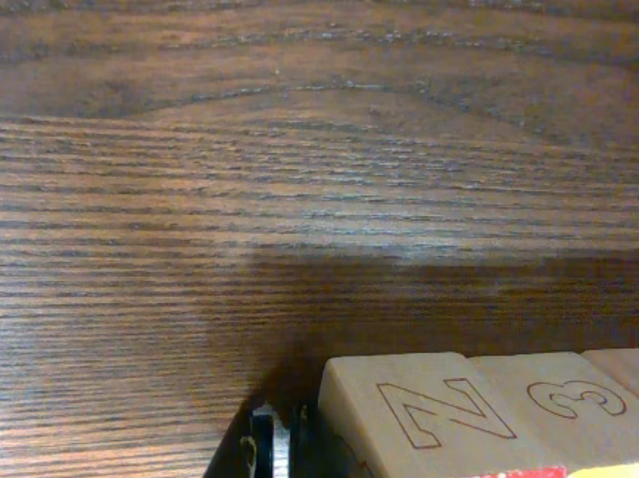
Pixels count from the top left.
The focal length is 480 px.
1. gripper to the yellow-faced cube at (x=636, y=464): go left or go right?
right
